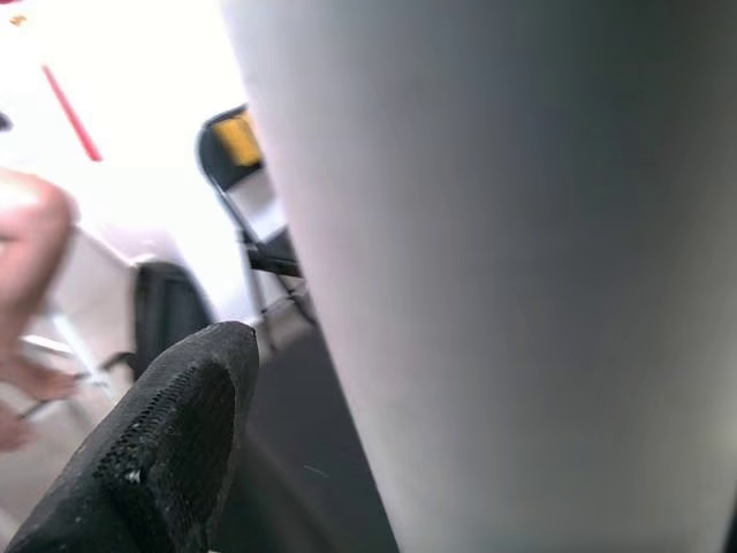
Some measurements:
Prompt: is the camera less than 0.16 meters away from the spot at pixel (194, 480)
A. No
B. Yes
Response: B. Yes

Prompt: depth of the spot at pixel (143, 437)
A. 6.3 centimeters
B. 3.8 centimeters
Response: A. 6.3 centimeters

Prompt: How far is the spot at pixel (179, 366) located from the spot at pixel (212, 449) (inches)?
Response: 0.6 inches

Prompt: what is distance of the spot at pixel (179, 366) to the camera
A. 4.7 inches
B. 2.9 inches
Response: B. 2.9 inches

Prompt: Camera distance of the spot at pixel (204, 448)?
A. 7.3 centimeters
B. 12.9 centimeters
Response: A. 7.3 centimeters

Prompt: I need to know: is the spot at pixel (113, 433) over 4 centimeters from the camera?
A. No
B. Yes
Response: B. Yes

